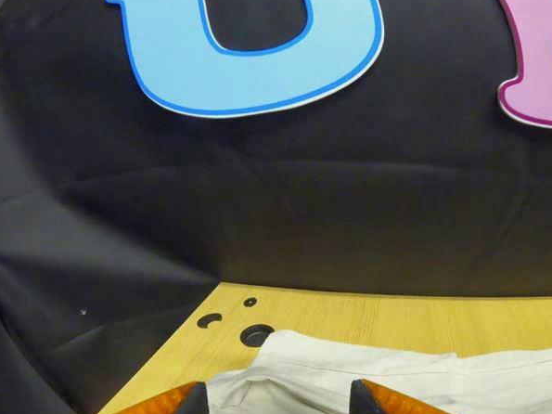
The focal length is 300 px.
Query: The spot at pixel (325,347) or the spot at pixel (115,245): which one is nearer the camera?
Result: It looks like the spot at pixel (325,347) is nearer.
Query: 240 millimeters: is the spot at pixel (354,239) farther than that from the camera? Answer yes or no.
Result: Yes
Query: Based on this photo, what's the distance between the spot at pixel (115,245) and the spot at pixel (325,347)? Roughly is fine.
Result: approx 431 millimeters
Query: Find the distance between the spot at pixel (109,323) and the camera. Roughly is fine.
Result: Looks like 539 millimeters.
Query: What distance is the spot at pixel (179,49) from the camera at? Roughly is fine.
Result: It's roughly 280 millimeters from the lens.
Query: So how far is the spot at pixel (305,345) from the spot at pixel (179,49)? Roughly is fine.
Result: Roughly 456 millimeters.
